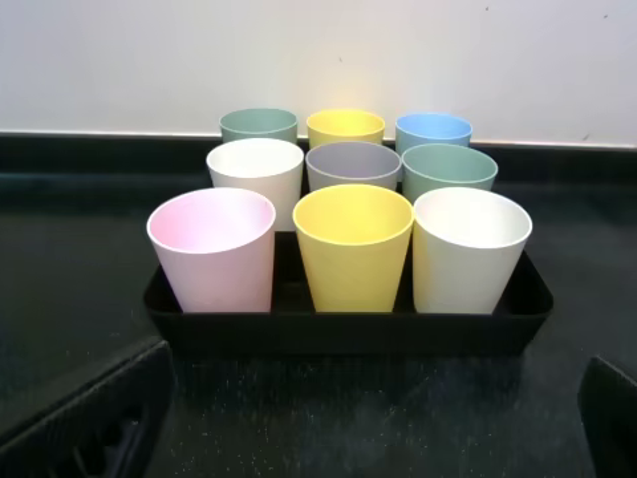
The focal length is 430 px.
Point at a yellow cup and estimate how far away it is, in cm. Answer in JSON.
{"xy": [353, 218], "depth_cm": 30.2}
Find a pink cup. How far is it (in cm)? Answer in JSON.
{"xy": [211, 237], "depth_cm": 30.0}
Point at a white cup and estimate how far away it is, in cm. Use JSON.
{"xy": [474, 225], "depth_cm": 30.7}
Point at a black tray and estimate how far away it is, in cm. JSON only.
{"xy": [291, 331], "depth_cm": 27.4}
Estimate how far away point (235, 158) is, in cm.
37.5
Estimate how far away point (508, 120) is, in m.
0.48
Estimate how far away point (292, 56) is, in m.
0.45
